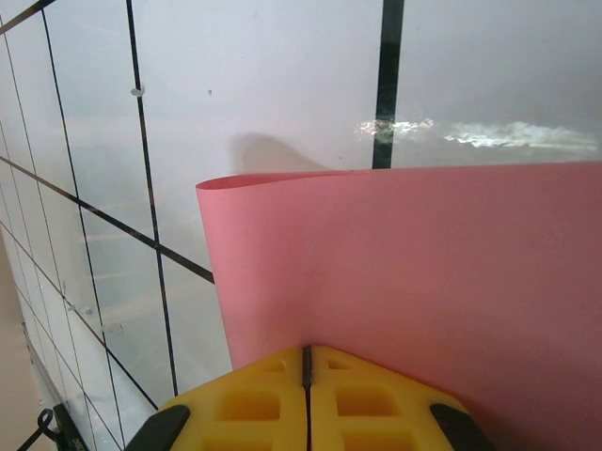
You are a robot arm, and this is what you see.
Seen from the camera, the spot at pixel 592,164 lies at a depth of 5 cm.
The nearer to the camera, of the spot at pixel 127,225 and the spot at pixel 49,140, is the spot at pixel 127,225.
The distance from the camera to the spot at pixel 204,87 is 10 cm.
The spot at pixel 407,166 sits 6 cm from the camera.
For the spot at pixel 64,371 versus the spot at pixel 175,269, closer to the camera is the spot at pixel 175,269.
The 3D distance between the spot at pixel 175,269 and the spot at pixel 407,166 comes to 10 cm.
